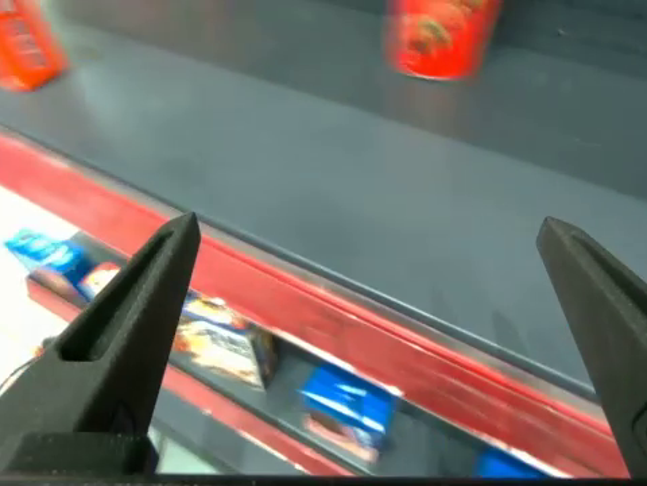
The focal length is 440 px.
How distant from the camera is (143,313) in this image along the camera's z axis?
3.48 inches

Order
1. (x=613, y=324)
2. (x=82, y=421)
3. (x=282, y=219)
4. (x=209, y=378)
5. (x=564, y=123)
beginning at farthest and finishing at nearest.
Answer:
(x=209, y=378)
(x=564, y=123)
(x=282, y=219)
(x=613, y=324)
(x=82, y=421)

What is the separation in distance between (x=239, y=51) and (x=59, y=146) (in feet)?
0.579

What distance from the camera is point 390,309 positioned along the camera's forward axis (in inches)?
9.97

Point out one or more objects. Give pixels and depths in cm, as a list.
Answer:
- shelf (355, 176): 31.1 cm

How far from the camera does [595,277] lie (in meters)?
0.096

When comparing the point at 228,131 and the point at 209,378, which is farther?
the point at 209,378

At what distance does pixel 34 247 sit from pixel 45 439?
0.742m

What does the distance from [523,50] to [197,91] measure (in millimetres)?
302

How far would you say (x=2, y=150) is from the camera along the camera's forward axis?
0.339m

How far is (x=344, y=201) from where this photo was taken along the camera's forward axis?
0.971ft

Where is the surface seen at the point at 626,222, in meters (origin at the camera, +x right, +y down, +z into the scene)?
(0.210, -0.014, 0.295)

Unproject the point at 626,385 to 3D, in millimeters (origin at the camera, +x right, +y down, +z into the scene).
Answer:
(61, 28, 85)

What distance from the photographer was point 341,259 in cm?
26.7

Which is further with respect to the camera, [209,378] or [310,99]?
[209,378]

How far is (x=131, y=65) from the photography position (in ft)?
1.289

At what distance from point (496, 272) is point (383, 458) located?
1.331ft

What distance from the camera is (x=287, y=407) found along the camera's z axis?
23.14 inches
